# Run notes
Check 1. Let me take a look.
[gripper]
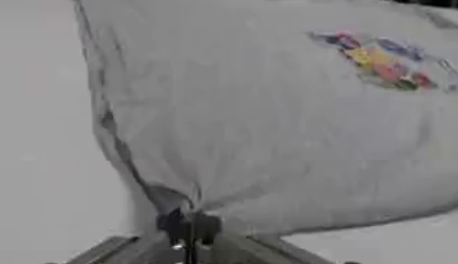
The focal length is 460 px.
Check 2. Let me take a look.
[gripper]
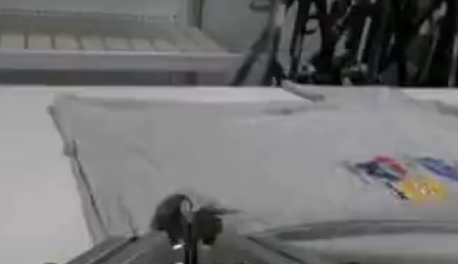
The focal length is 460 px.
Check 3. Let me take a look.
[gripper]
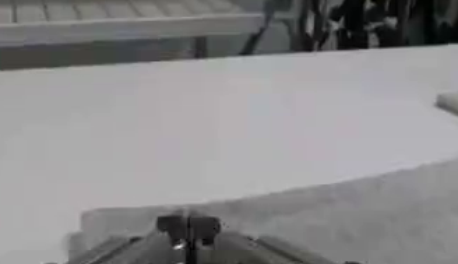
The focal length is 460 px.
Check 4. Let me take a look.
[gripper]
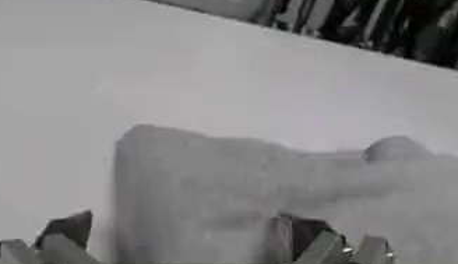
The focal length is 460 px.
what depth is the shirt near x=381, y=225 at about 30.1 centimetres
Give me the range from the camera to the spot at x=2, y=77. about 31.5 centimetres
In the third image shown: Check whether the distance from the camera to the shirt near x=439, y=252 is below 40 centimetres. yes
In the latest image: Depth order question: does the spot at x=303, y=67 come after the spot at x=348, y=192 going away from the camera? yes
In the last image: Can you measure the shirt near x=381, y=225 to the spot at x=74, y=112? about 21.1 centimetres
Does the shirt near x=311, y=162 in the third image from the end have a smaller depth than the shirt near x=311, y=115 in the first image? no
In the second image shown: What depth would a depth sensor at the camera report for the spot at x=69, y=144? about 42.7 centimetres
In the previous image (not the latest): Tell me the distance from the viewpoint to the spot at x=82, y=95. about 38.8 centimetres
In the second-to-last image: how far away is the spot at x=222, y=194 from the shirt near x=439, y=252 about 12.0 centimetres
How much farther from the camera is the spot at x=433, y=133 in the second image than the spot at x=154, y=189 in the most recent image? 34.4 centimetres
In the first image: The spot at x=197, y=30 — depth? about 48.2 centimetres
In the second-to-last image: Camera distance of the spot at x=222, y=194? about 28.8 centimetres
